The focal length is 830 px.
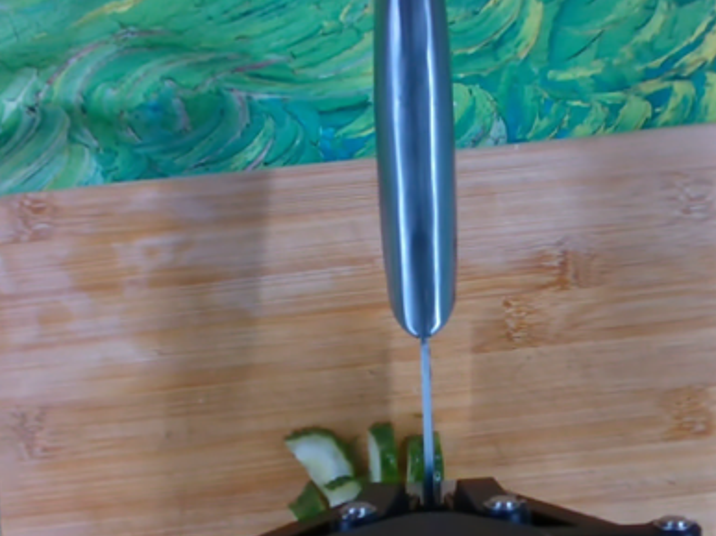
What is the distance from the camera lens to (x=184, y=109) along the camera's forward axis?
0.347 m

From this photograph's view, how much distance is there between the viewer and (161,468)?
1.070ft

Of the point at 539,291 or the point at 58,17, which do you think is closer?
the point at 539,291

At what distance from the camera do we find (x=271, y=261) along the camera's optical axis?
328 millimetres

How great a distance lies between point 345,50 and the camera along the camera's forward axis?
1.147 ft

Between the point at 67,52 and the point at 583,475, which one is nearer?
the point at 583,475

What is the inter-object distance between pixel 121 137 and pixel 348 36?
10.1 cm

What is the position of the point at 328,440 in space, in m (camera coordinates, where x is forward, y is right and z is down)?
(0.319, -0.011, 0.066)

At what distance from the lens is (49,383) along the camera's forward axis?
1.084ft

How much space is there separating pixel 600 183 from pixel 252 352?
0.150m

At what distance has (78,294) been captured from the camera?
0.332 m

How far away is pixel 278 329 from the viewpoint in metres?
0.326

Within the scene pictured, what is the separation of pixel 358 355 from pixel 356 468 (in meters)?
0.043

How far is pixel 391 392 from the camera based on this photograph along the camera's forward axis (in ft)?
1.056

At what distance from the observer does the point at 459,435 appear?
31.9cm

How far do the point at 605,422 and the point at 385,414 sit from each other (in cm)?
8.5

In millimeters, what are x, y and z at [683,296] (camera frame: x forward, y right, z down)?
(315, 126, 11)

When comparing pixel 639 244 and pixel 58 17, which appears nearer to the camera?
pixel 639 244

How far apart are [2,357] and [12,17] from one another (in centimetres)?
13.7

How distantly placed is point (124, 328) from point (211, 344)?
3.4 centimetres

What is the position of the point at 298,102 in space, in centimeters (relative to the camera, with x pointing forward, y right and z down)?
(34.8, -2.4, -6.8)
